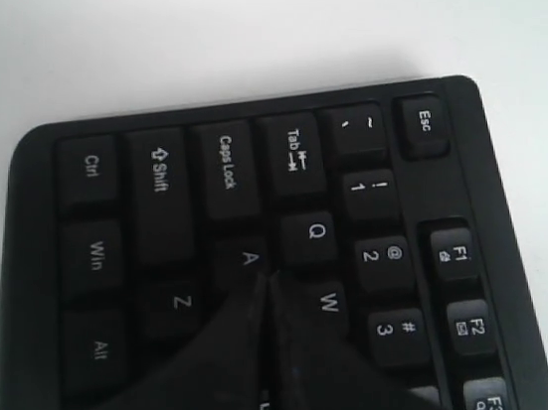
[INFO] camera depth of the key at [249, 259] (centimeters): 13
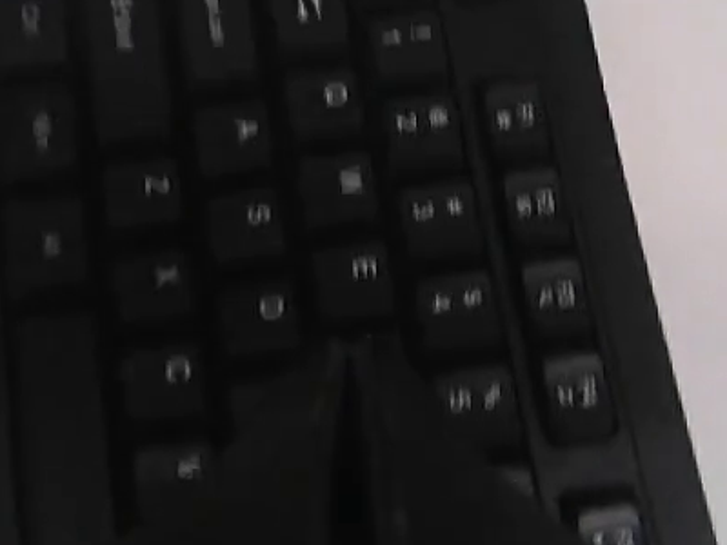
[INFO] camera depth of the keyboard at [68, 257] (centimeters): 17
